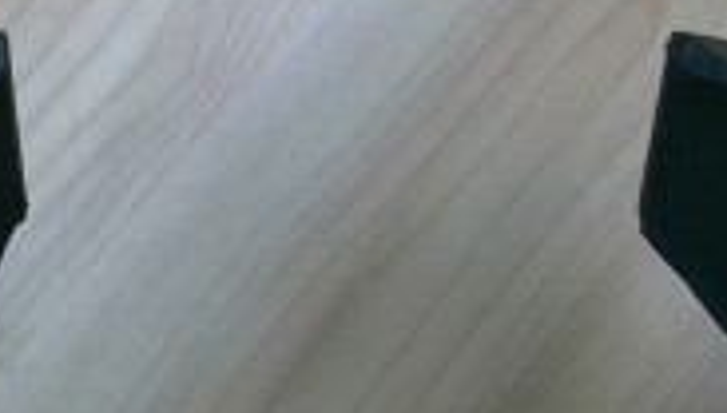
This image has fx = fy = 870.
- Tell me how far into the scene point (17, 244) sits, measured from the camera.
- 6.2 in
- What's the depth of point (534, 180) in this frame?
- 5.7 in
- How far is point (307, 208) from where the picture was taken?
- 5.9 in
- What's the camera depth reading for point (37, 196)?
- 6.2 in
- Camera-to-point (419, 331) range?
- 5.7 in
